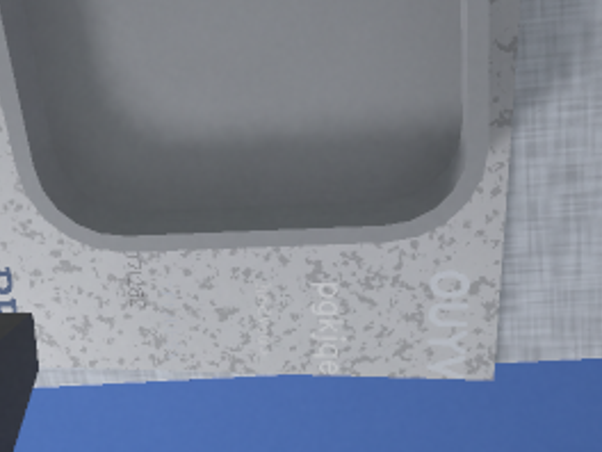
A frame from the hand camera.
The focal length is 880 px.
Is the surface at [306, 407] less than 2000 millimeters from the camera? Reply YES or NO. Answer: YES.
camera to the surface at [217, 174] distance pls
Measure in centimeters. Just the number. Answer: 31.2
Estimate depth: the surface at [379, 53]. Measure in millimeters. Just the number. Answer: 288
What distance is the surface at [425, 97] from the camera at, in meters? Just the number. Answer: 0.293
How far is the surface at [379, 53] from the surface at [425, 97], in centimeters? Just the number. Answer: 2.2
